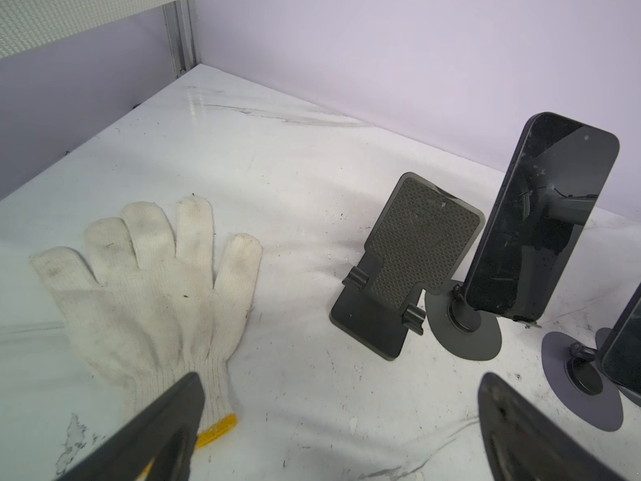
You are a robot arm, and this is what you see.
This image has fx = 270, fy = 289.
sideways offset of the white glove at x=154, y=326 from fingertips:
Left by 14 cm.
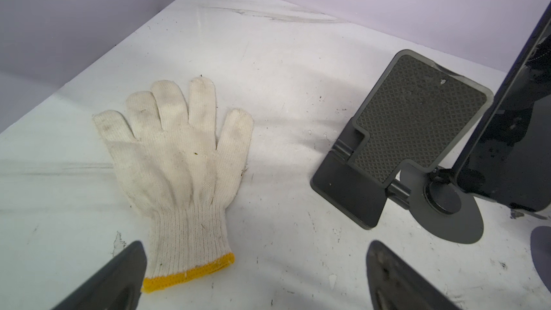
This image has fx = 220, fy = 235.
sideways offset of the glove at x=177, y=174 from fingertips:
Left by 8 cm.
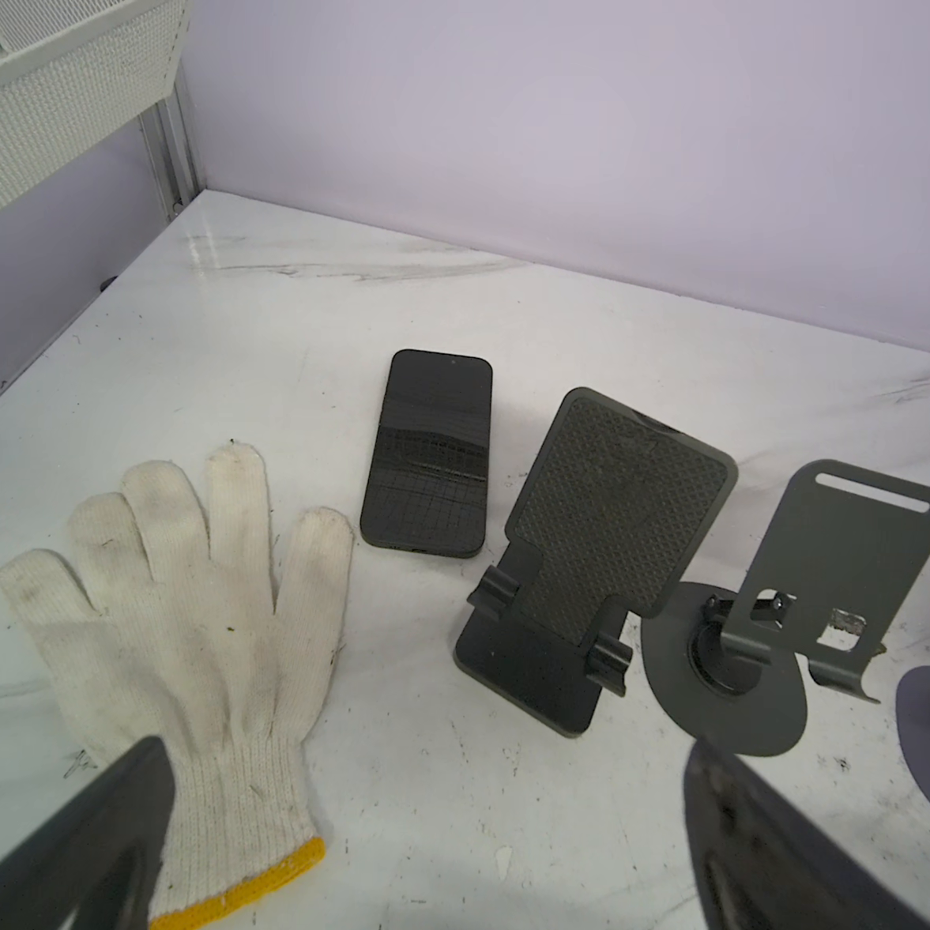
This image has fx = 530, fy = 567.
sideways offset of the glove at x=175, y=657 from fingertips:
Left by 12 cm.
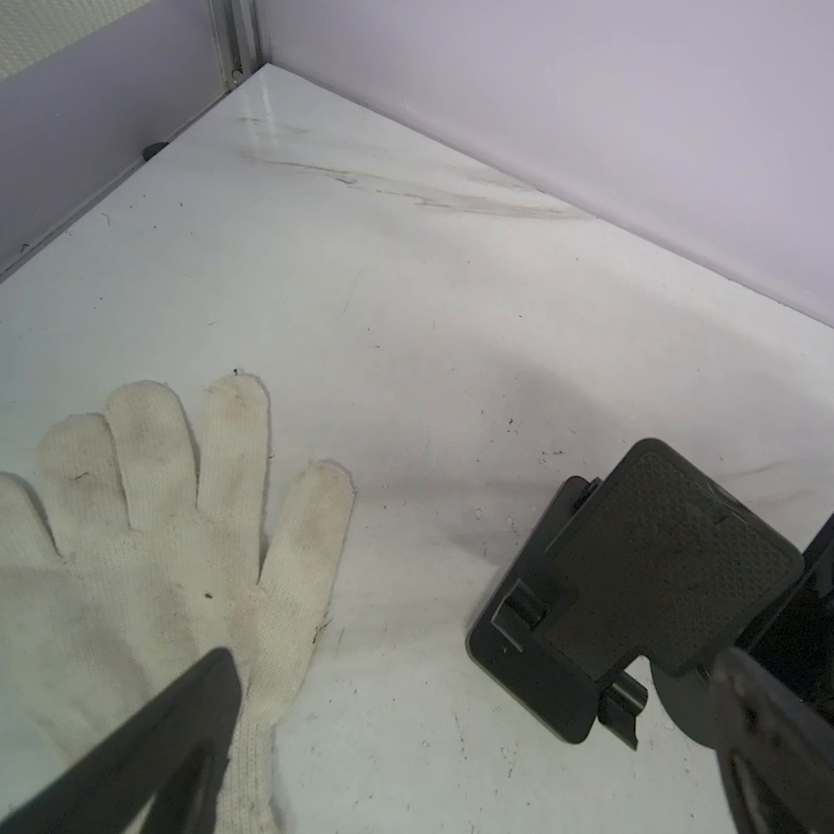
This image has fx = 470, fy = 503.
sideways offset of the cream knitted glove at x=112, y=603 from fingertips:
Left by 16 cm.
